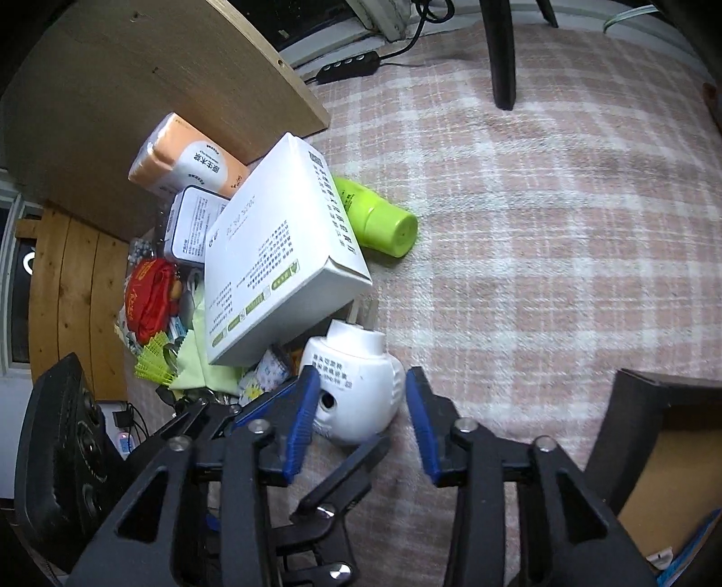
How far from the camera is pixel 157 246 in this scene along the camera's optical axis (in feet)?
1.041

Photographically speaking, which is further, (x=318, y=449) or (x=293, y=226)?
(x=318, y=449)

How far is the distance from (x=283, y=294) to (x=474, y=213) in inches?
4.51

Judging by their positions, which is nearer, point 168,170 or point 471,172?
point 471,172

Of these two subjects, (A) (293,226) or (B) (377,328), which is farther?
(B) (377,328)

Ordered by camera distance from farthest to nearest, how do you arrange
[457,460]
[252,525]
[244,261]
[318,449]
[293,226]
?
1. [318,449]
2. [244,261]
3. [293,226]
4. [457,460]
5. [252,525]

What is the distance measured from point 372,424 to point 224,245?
153mm

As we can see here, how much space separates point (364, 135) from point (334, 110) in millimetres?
53

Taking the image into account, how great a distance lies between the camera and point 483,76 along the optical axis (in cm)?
14.2

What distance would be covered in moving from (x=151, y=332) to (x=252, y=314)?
205mm

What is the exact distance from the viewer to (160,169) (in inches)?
6.71

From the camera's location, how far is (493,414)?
13.1 cm

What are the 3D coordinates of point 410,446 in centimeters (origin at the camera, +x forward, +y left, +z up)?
(15.2, -3.1, -9.0)

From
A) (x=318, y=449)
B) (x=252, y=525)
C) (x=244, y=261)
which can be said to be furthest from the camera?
(x=318, y=449)

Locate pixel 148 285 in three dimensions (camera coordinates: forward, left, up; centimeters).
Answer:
(24.9, 24.2, 1.8)

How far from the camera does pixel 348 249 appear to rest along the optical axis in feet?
0.427

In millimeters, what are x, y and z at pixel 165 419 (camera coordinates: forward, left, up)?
(315, 296, -180)

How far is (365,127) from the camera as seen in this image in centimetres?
18.6

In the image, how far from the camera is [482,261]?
5.61 inches

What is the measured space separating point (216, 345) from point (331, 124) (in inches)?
7.79

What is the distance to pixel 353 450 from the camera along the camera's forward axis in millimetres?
169

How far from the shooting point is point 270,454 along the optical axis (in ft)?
0.221

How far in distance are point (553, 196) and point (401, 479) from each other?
0.198 m
